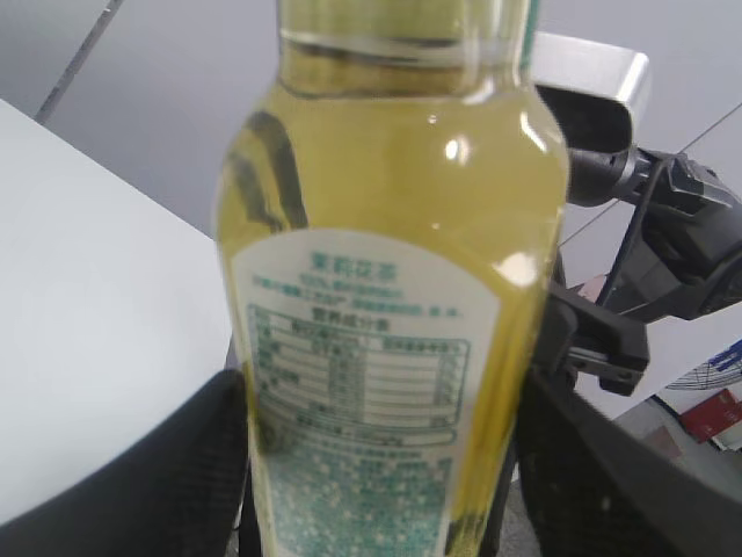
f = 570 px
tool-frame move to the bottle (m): right 0.001 / up 0.055 / back 0.020
